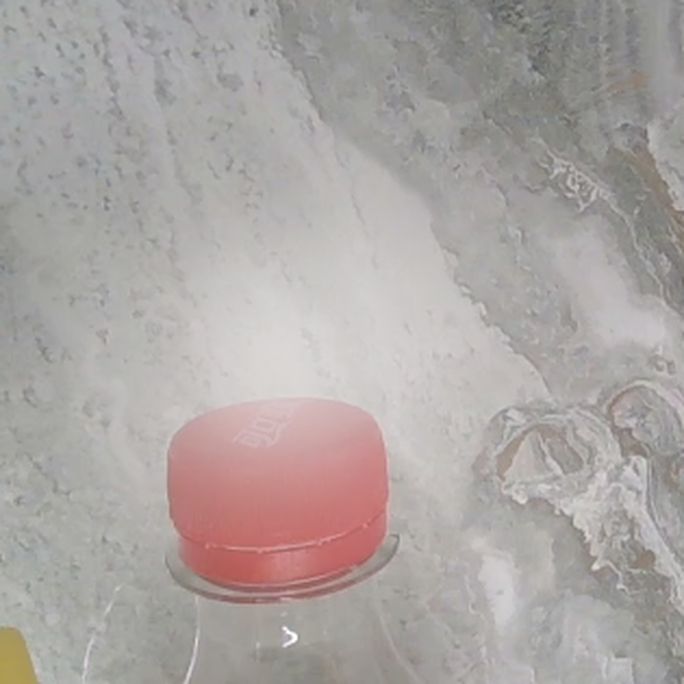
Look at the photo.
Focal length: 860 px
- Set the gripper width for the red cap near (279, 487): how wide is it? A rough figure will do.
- Approx. 0.03 meters
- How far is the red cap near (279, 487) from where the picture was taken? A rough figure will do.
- Approx. 0.11 meters
